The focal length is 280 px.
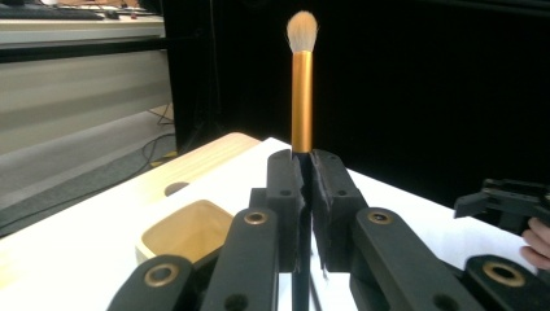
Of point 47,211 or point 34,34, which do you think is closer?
point 34,34

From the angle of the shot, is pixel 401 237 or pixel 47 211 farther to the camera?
pixel 47 211

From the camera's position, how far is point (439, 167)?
0.849 meters

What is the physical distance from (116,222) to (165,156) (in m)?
1.477

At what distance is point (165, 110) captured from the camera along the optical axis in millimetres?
2045

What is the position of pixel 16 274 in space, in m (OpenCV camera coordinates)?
(-0.289, 0.133, 0.313)

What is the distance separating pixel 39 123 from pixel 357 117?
1316 millimetres

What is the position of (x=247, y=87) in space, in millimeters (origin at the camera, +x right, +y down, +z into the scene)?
(-121, -304, 1259)

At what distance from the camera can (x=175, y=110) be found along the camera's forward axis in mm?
1439

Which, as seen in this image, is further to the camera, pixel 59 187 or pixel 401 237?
pixel 59 187

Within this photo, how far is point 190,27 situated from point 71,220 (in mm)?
1098

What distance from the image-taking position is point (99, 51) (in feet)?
3.058

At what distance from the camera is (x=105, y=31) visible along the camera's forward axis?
1.261 meters

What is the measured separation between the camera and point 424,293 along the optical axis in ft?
0.154

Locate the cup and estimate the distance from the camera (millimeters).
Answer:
[188,231], 275 millimeters

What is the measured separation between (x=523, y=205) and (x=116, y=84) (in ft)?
5.340

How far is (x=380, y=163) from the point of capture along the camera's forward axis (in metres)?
0.951

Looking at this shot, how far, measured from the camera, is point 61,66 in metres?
1.197
